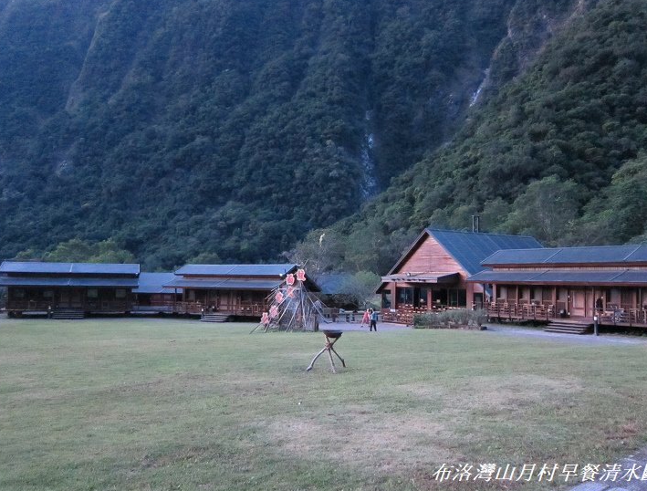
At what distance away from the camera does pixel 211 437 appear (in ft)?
25.6

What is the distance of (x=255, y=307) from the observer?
37.7 m

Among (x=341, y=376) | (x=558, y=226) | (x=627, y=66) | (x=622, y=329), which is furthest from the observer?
(x=627, y=66)

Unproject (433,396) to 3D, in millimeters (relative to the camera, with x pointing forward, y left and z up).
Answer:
(10218, -1947, -2684)

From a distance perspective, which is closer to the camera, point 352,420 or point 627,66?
point 352,420

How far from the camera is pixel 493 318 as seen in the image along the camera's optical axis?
3104 centimetres

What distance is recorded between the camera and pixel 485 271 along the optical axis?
32.5m

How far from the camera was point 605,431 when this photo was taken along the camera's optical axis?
771 centimetres

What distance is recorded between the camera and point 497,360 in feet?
49.7

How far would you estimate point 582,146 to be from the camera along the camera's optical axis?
176 feet

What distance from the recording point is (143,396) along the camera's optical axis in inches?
423

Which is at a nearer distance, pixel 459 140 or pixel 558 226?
pixel 558 226

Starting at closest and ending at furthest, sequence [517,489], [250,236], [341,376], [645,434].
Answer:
[517,489] < [645,434] < [341,376] < [250,236]

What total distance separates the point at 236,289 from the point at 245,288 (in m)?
1.35

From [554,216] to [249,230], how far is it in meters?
40.7

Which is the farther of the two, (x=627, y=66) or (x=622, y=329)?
(x=627, y=66)

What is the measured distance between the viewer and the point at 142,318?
136 ft

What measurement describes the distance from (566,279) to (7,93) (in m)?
69.6

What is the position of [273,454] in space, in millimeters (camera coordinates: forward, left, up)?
(7003, 606, -2535)

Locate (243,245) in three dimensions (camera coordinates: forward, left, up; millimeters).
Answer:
(70351, 9741, -54)

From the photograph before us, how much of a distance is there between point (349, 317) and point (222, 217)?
44.4 m

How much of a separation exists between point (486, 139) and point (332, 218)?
75.2 ft

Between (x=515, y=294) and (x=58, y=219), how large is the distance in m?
59.7
